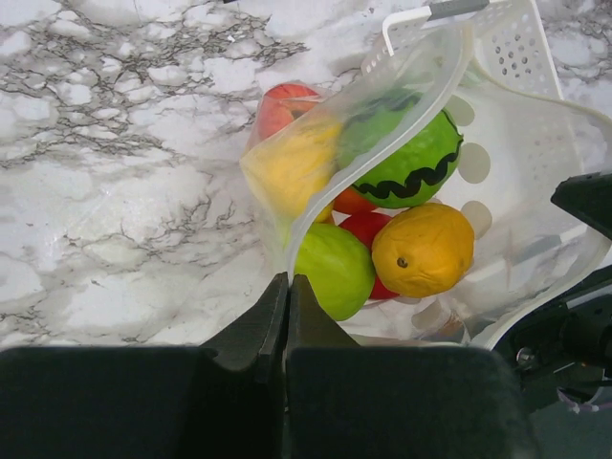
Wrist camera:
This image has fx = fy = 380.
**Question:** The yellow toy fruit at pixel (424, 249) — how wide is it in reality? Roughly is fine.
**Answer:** 64 mm.

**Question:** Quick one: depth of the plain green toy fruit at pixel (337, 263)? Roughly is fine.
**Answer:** 233 mm.

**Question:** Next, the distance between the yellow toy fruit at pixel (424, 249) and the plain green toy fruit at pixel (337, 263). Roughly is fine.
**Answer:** 53 mm.

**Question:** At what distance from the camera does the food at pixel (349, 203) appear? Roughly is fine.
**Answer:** 254 mm.

